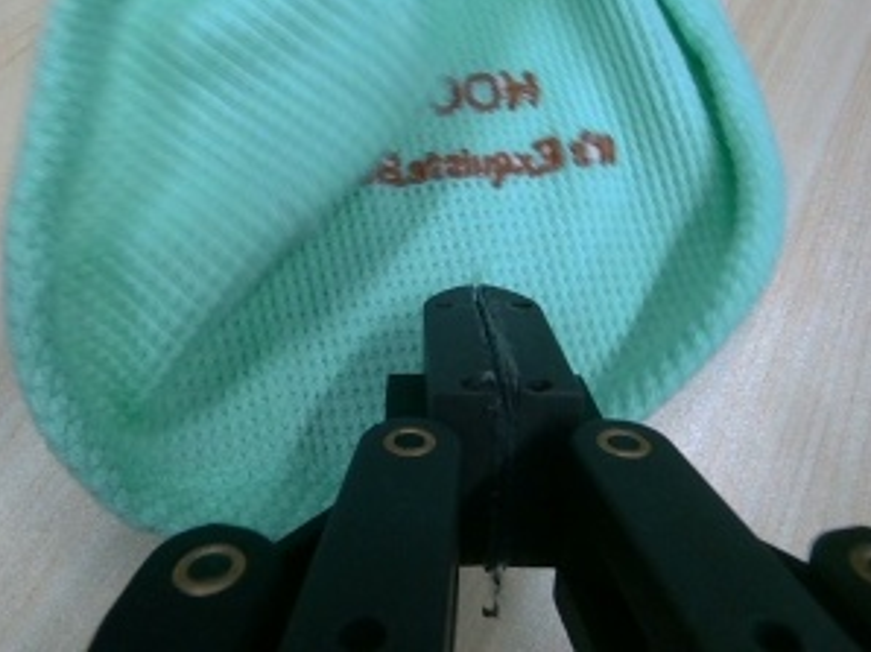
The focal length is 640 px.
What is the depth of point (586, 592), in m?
0.069
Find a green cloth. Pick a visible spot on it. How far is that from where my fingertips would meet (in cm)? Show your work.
Where the fingertips would meet: at (475, 343), depth ≈ 11.4 cm
Green cloth: at (346, 133), depth ≈ 10.2 cm
Ahead = object depth − fingertip depth = 10.2 − 11.4 = -1.2 cm
Right of the fingertips ≈ -2.2 cm
Down from the fingertips ≈ -3.4 cm
Distance = √(ahead² + right² + down²) = √((-1.2)² + (-2.2)² + (-3.4)²) = 4.2 cm
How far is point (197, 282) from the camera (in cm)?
9.2
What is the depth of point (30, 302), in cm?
8.8
